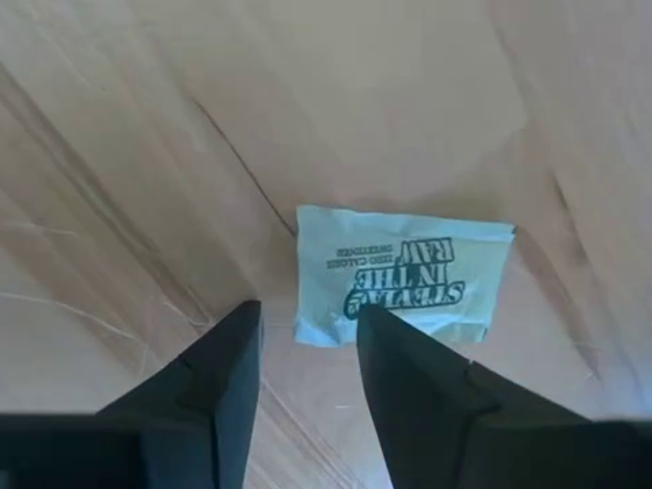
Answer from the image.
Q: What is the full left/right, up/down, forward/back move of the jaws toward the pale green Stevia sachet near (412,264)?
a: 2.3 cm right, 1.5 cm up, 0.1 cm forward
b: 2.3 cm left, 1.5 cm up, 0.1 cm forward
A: a
